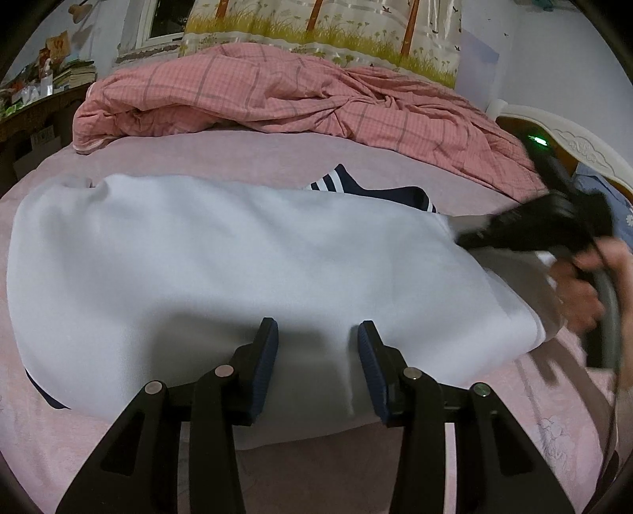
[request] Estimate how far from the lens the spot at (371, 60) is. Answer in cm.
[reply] Approx. 78 cm
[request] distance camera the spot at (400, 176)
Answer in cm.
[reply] Approx. 41 cm
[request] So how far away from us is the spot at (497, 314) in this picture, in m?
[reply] Approx. 0.14 m
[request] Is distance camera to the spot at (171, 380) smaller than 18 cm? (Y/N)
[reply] Y
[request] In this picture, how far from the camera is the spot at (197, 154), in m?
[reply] Approx. 0.33 m
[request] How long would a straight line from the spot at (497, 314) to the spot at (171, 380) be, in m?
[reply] Approx. 0.20 m
